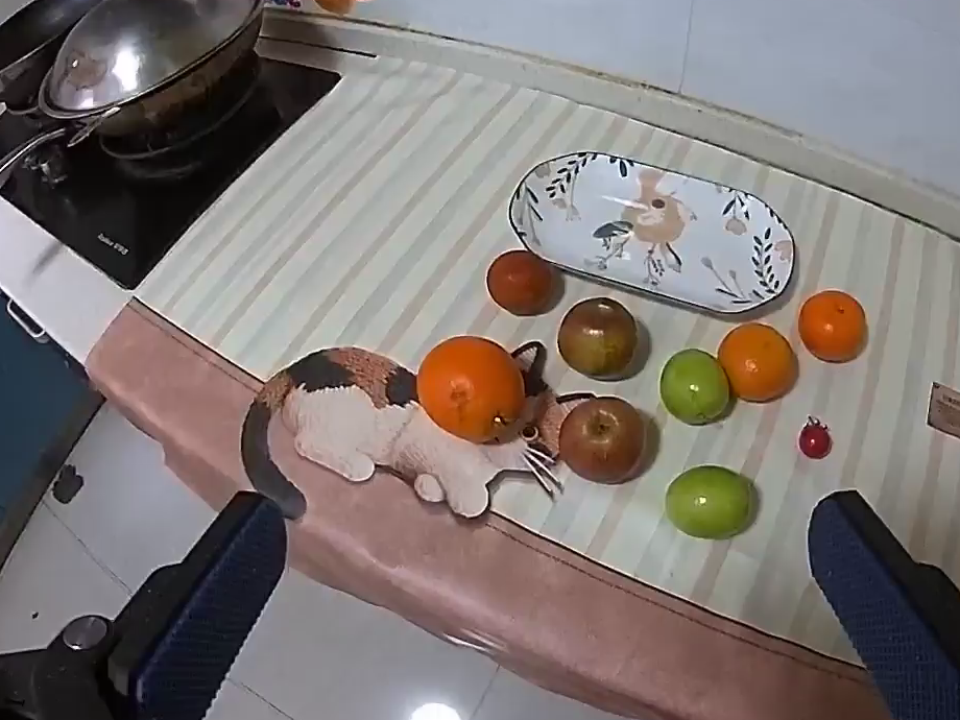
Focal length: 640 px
Give me the direct distance from the small orange at (757,360) to the floral oval plate at (664,234).
A) 18 cm
B) 34 cm
A

Actual length of the floral oval plate, please.
A) 62 cm
B) 135 cm
C) 13 cm
D) 28 cm
D

Order the floral oval plate and the small orange at (757,360) by distance to the camera: which is closest?
A) the floral oval plate
B) the small orange
B

